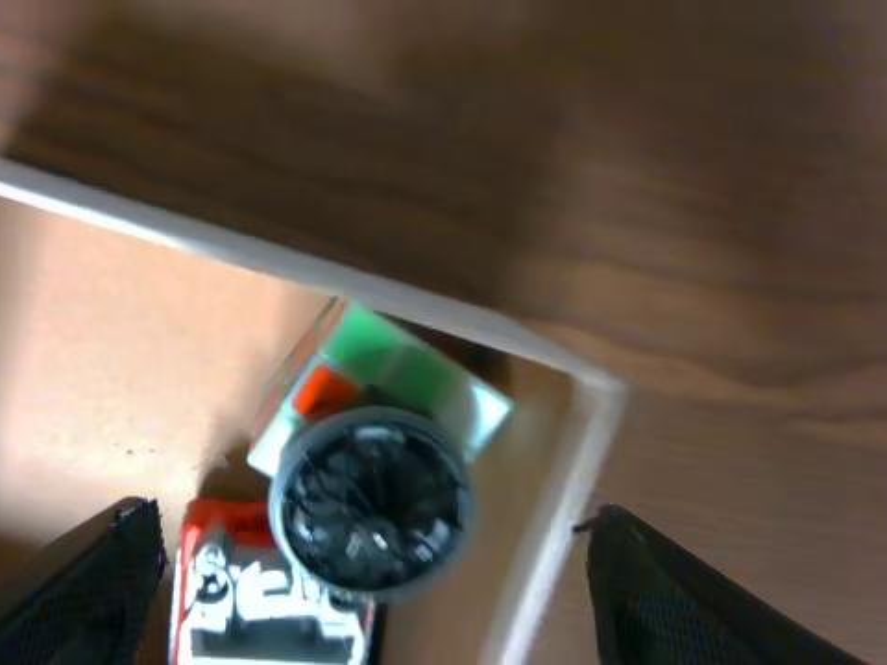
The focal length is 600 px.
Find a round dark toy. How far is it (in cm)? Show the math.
Pixel: (372, 503)
Edges: (324, 418), (415, 585)
Apparent size = sqrt((415 - 324)^2 + (585 - 418)^2) = 190 px
Physical size ≈ 5.0 cm
Distance from the camera = focal length * physical size / apparent size = 600 * 5.0 / 190 = 15.8 cm
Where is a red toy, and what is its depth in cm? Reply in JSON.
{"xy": [267, 595], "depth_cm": 17.9}
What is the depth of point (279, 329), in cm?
22.3
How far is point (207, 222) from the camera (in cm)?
21.6
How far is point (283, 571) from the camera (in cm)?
17.9
